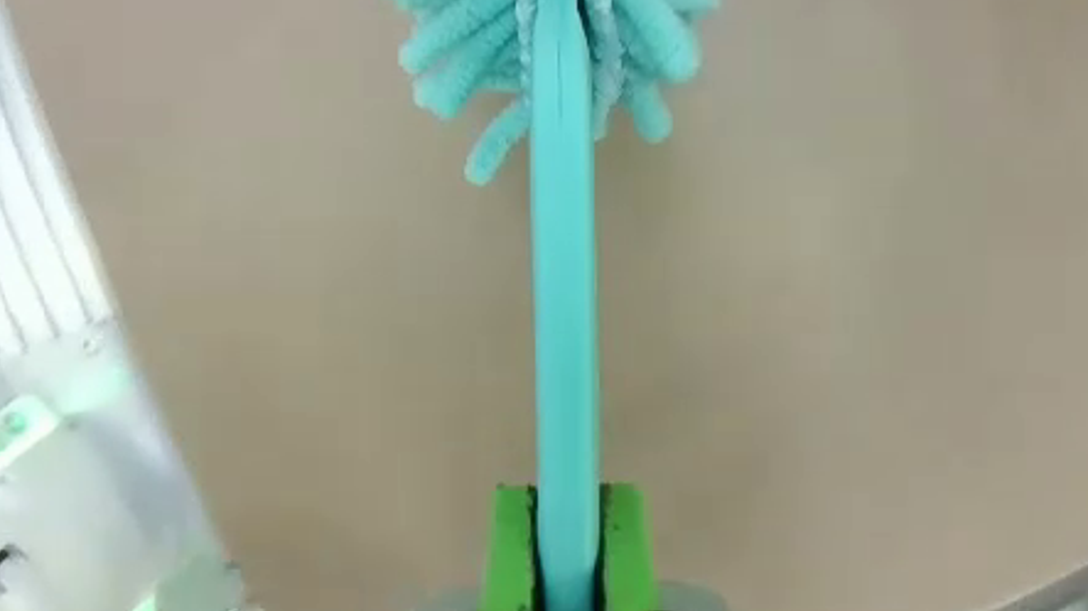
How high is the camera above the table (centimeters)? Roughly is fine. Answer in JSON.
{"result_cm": 36}
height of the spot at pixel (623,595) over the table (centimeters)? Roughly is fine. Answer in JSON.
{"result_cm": 26}
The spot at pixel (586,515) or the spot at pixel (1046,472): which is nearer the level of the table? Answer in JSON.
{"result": "spot at pixel (1046,472)"}
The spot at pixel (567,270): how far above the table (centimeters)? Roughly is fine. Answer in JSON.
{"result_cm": 24}
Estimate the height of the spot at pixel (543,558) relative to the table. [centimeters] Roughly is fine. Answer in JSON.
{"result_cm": 25}
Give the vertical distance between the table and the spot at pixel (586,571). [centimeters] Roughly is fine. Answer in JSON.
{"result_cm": 25}
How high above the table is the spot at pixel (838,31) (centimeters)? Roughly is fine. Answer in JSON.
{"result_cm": 0}
